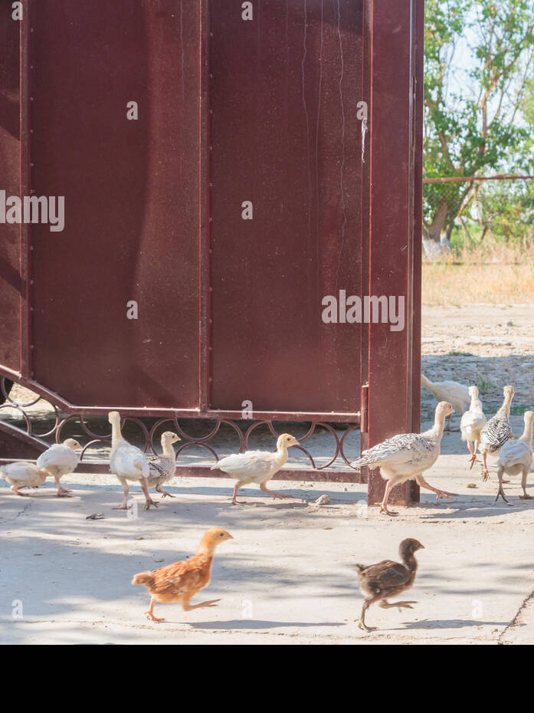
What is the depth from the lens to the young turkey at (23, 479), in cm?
733.6
